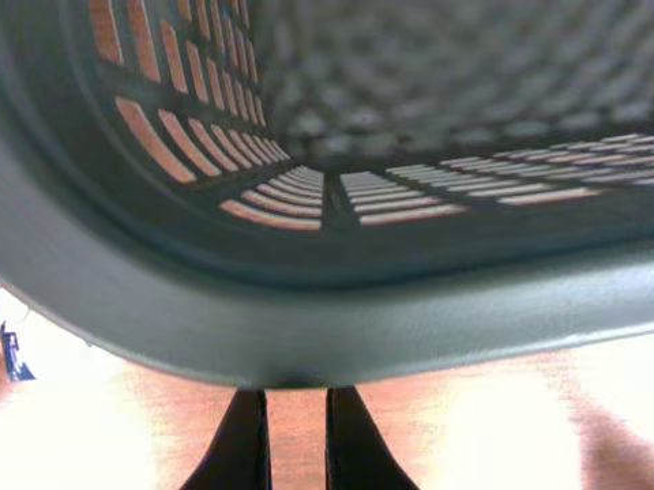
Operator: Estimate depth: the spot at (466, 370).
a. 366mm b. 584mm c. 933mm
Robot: a.
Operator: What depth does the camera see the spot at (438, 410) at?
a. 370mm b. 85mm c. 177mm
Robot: a.
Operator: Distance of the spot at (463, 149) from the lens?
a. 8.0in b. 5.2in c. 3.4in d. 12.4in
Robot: d.
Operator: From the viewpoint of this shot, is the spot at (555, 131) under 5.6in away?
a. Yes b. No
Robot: b.
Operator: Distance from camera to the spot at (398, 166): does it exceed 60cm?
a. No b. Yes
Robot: a.
